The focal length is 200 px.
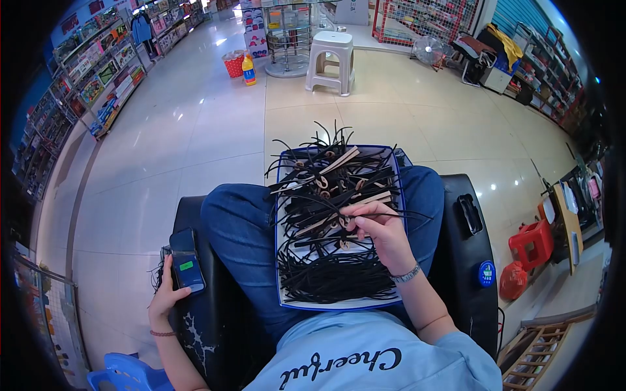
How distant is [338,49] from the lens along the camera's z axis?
3.658 ft

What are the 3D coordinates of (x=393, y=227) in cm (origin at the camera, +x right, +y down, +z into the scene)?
(12.3, 4.6, 28.8)

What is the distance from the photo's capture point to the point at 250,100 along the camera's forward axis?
5.073ft

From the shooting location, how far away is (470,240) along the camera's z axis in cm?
39.4

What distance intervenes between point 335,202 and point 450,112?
196.9 cm

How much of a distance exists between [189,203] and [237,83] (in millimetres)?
1780

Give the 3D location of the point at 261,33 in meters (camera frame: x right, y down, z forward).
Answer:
(-0.565, -1.804, 1.597)

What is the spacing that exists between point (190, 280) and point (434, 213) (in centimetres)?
58.3

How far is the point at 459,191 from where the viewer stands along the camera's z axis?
46.6cm

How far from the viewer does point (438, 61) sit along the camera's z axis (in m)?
1.740

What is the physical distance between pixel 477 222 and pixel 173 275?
77.8cm

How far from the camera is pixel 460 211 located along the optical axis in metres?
0.425

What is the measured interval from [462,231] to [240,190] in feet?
1.828

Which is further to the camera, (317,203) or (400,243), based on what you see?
(317,203)

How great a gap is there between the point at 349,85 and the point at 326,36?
0.442 m

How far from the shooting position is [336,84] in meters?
1.356

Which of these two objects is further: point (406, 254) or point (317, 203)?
point (317, 203)

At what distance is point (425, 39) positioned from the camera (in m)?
1.582

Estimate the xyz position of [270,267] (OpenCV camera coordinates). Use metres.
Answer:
(-0.088, 0.147, 0.397)

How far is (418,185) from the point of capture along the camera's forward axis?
413mm
